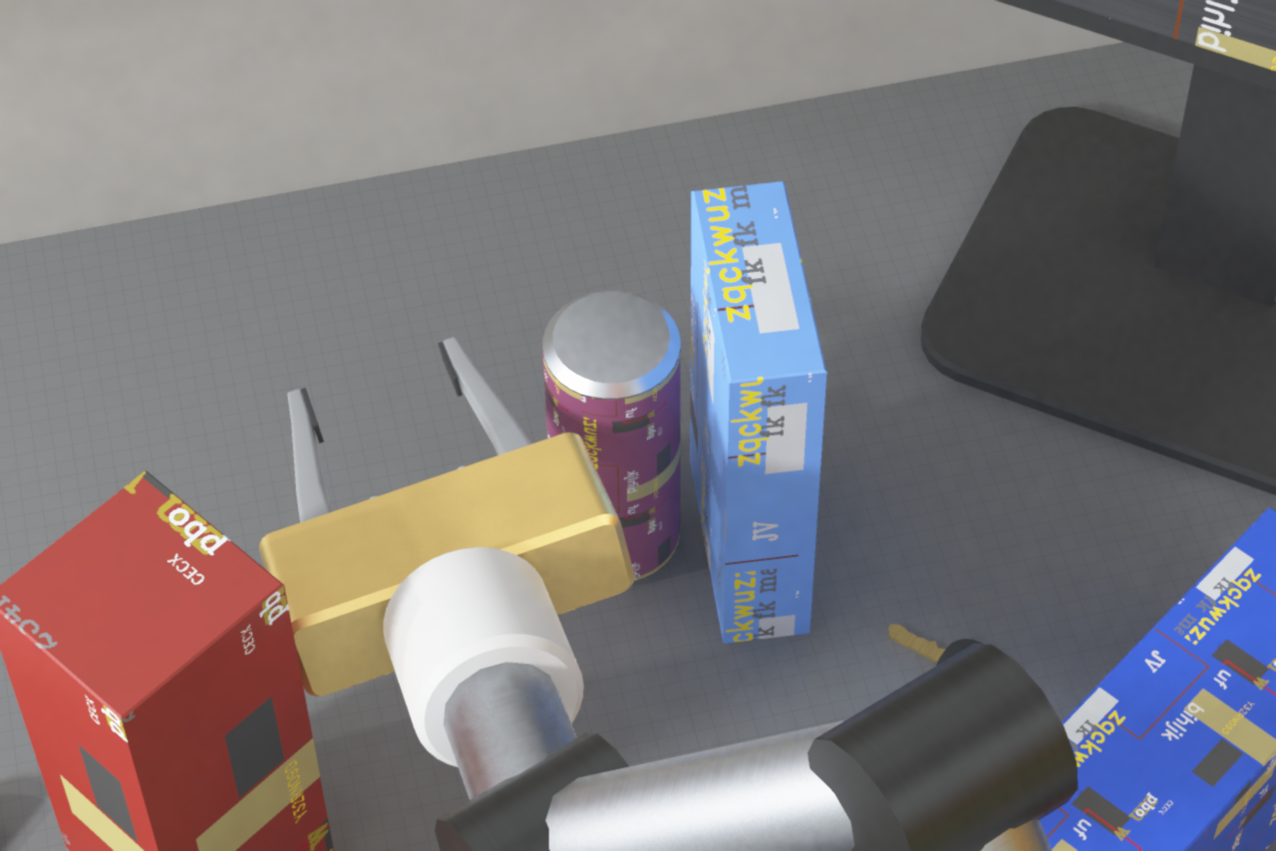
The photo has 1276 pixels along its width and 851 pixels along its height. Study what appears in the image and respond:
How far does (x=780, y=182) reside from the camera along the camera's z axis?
1144mm

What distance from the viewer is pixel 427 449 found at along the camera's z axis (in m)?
1.287

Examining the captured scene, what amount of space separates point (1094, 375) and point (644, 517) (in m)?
0.221

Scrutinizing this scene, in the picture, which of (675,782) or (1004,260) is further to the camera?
(1004,260)

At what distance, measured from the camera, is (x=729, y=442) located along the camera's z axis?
43.95 inches

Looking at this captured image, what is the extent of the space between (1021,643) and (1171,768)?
0.158 m

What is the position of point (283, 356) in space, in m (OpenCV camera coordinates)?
(-0.155, -0.030, 1.319)

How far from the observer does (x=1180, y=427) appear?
1278 millimetres

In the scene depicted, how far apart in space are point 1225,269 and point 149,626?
54.2cm

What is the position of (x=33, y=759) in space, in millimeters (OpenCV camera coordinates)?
(-241, 133, 1197)

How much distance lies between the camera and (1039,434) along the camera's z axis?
4.229ft

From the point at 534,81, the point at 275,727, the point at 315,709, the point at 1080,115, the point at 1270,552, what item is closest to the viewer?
the point at 275,727

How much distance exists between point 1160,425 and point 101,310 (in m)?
0.467

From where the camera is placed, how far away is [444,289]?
134.1 centimetres

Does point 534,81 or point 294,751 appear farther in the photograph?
point 534,81

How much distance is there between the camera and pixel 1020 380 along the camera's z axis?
1294 millimetres

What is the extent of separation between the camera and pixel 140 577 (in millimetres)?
1007

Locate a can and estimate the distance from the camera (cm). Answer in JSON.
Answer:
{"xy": [622, 411], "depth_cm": 114.6}
